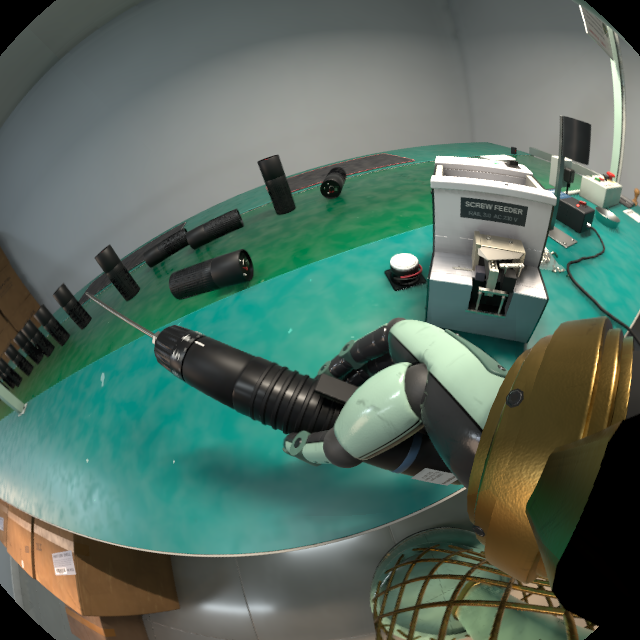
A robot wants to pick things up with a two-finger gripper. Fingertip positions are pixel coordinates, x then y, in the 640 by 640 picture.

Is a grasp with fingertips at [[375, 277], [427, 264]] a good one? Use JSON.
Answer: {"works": true}

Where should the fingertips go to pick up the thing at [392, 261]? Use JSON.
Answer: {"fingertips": [[384, 278], [421, 267]]}

